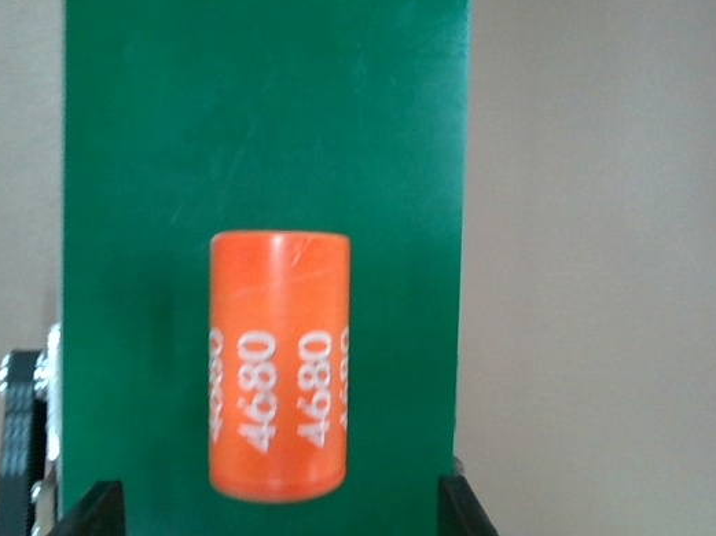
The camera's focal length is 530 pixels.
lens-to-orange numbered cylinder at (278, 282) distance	152 mm
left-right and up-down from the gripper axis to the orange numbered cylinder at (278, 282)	left by 1 mm / up by 65 mm
